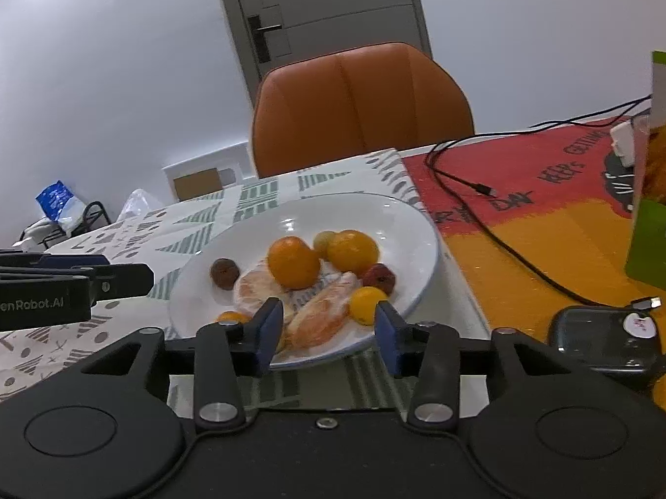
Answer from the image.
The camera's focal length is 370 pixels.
Set the gripper width for the glossy orange fruit at pixel (292, 264): how wide is it? -> Around 45 millimeters.
Determine the distance from the dark reddish-brown round fruit at pixel (380, 277) to the small yellow fruit at pixel (364, 302). -> Around 25 millimeters.
how far the glossy orange fruit at pixel (292, 264) from the white bowl at pixel (407, 237) -> Around 90 millimeters.
